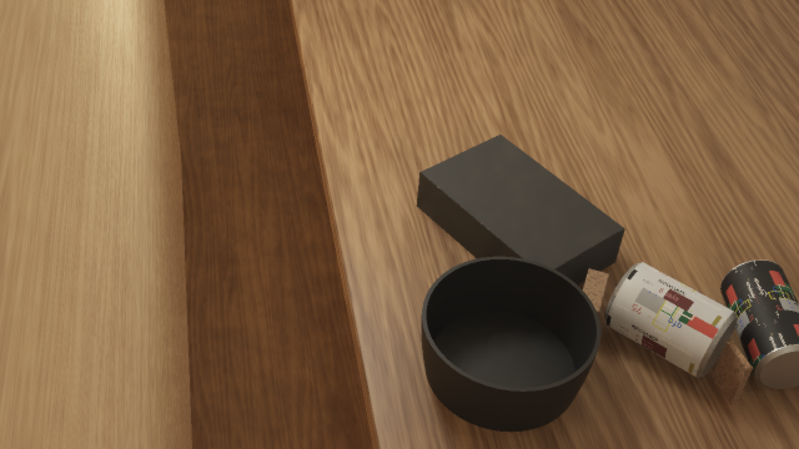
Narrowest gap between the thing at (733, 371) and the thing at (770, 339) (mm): 20 millimeters
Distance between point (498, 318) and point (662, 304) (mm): 166 millimeters
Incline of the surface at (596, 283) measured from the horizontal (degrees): 0°
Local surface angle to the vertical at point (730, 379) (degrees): 0°
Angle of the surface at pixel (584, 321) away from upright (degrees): 4°
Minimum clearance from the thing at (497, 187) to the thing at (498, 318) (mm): 5 millimeters
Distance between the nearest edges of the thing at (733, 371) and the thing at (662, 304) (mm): 5 millimeters
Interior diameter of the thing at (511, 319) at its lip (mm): 161 millimeters
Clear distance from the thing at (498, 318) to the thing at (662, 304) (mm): 31 millimeters
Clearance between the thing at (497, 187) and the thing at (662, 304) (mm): 47 millimeters
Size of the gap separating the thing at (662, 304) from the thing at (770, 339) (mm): 8 millimeters
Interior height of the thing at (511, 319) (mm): 69 millimeters
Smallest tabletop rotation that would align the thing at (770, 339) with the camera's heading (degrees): 7°
